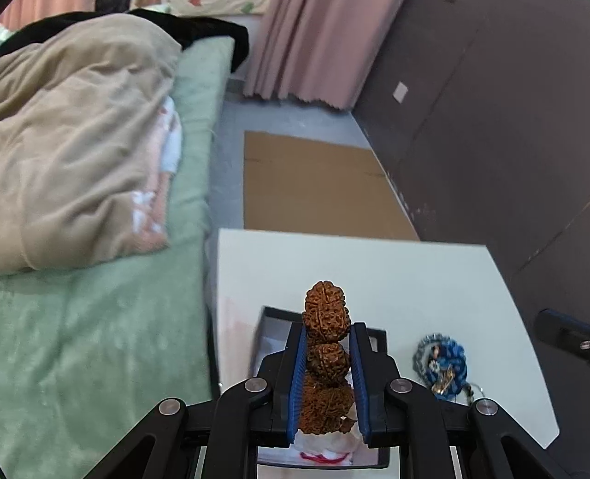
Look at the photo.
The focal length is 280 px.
From the lens, the spot at (151, 393) is about 7.6 inches away.
The spot at (179, 173) is at a depth of 14.7 inches.
From the lens, the spot at (504, 446) is about 1.7 inches away.
The spot at (352, 199) lies at roughly 45.0 inches from the camera.
Along the camera's viewing axis, the spot at (392, 370) is 3.2 inches out.
Straight-line distance, the spot at (392, 370) to the spot at (179, 173): 14.9 inches.
For the spot at (246, 277) versus the spot at (411, 390), the deeper object is the spot at (246, 277).
